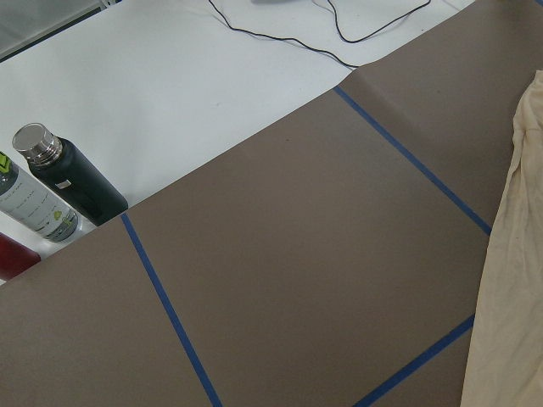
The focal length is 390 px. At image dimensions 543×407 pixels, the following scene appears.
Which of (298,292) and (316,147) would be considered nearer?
(298,292)

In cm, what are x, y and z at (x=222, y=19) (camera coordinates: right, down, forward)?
(-12.0, -45.5, 96.0)

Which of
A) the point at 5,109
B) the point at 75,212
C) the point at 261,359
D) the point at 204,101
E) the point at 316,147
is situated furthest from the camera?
the point at 5,109

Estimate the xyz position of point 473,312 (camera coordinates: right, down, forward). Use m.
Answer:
(0.240, 0.127, 0.469)

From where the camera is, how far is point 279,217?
564mm

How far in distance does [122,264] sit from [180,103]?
412mm

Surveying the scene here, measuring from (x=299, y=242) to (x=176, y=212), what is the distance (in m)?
0.192

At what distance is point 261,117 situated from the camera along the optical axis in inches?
31.18

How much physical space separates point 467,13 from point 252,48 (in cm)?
43.8

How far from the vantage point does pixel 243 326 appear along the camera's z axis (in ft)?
1.634

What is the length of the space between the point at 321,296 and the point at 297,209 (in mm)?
131

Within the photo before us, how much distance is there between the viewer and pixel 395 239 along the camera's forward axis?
20.63 inches

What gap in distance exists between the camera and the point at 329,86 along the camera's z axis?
2.651 ft

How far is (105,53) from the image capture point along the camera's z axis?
0.955 meters

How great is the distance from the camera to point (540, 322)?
451 millimetres

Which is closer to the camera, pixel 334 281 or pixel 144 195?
pixel 334 281

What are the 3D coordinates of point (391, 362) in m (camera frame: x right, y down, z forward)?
(0.138, 0.181, 0.455)

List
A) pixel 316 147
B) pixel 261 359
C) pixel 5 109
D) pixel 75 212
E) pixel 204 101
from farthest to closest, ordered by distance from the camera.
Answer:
pixel 5 109
pixel 204 101
pixel 75 212
pixel 316 147
pixel 261 359

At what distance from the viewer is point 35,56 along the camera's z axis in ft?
3.241

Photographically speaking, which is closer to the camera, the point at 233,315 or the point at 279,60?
the point at 233,315

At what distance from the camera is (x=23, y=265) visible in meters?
0.651

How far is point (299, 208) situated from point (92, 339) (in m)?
0.328

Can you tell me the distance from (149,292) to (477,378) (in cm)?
41.1
